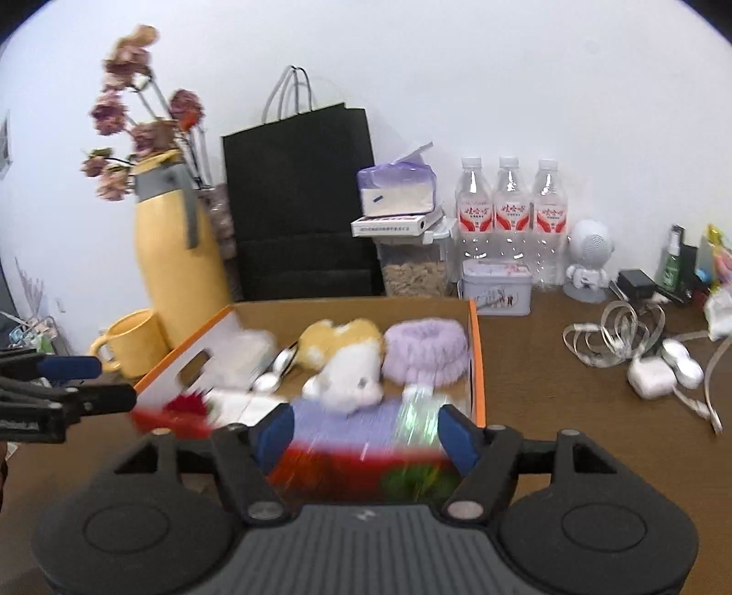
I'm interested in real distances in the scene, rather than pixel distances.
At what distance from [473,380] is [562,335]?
0.224 m

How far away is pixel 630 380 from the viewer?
11.52 inches

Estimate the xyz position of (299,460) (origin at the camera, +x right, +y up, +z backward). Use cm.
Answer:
(-4.6, -8.8, -21.6)

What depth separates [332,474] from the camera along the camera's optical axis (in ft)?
0.708

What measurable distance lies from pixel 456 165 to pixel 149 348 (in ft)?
1.866

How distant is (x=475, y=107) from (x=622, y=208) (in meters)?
0.308

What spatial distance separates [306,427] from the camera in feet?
1.023

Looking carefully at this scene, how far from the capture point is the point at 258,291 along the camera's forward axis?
23.69 inches

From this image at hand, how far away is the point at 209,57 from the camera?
19.07 inches

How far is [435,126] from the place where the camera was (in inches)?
18.87

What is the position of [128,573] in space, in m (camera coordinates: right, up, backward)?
(-0.037, -0.037, -0.032)

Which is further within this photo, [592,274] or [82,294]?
[82,294]

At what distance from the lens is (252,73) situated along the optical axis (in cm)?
49.3

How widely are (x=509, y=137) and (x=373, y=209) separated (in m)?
0.267

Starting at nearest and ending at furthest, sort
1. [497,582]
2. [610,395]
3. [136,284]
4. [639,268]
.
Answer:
[497,582]
[610,395]
[639,268]
[136,284]

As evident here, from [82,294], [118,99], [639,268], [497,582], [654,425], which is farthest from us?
[82,294]

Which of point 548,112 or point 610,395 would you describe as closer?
point 610,395

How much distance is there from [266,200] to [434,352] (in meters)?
0.383

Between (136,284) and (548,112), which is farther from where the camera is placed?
(136,284)

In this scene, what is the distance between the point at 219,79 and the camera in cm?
50.9

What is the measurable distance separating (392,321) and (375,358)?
0.075m

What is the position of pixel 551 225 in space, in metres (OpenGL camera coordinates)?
(0.288, 0.164, -0.462)

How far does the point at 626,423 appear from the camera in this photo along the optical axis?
0.252 meters
